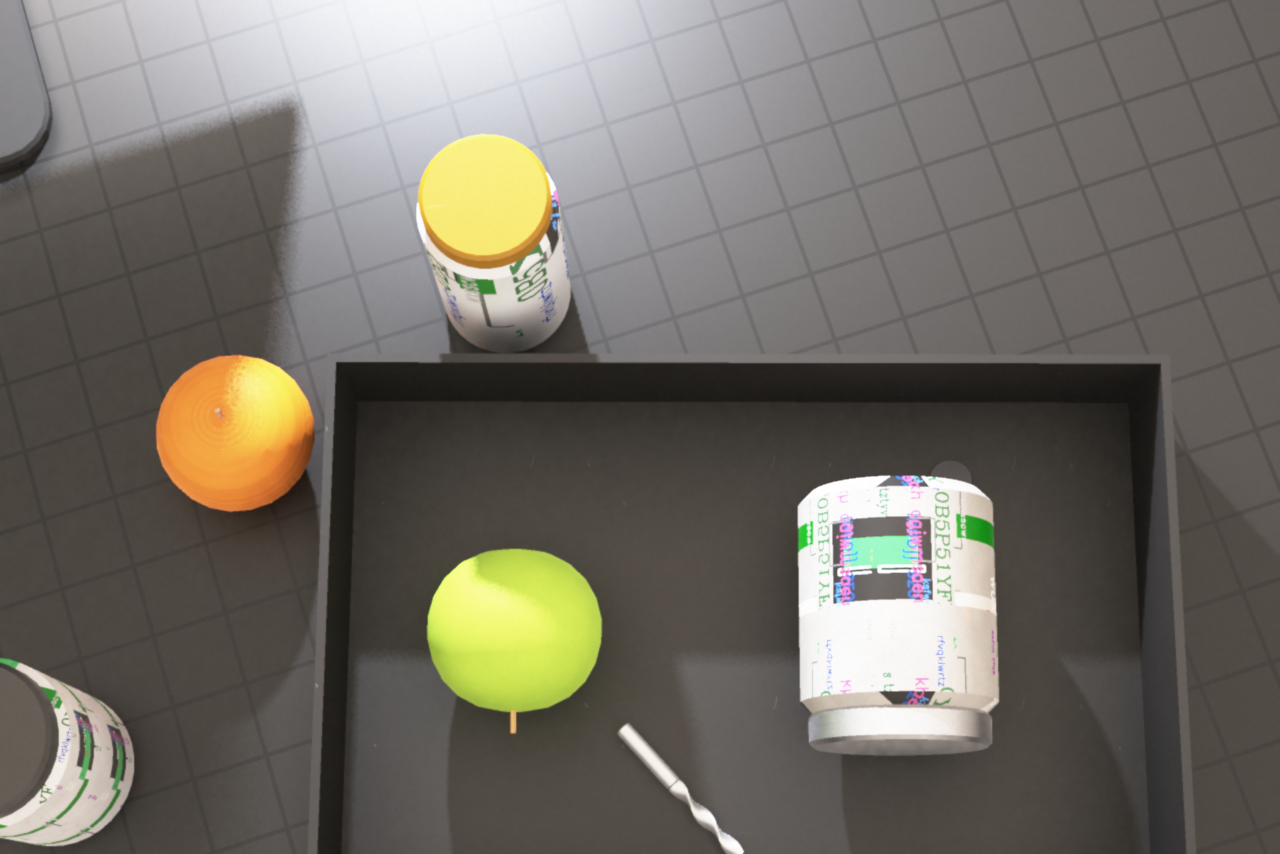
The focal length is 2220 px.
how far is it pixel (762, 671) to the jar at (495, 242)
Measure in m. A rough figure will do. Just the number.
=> 0.25
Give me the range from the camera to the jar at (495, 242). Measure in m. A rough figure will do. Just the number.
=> 0.94
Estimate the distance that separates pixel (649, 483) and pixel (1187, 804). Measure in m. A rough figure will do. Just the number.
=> 0.29
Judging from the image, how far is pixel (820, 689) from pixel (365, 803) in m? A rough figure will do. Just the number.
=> 0.22
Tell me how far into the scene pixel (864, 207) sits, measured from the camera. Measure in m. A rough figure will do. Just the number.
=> 1.10
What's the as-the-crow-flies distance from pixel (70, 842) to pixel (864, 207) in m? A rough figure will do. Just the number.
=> 0.48
